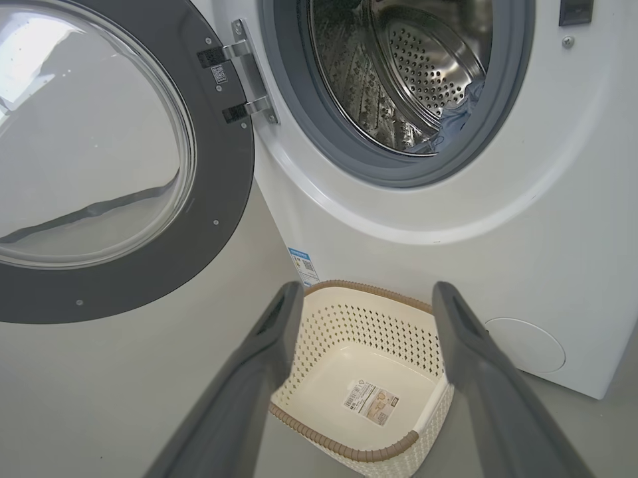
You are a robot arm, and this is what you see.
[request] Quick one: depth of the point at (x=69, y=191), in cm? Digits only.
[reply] 39.7
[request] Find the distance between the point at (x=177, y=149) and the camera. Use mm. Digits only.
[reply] 435
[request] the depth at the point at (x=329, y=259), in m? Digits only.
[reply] 0.602
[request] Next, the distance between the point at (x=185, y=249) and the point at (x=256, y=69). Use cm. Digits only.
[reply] 26.9
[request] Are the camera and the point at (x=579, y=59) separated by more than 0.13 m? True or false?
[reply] True
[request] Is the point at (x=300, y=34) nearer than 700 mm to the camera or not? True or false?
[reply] True
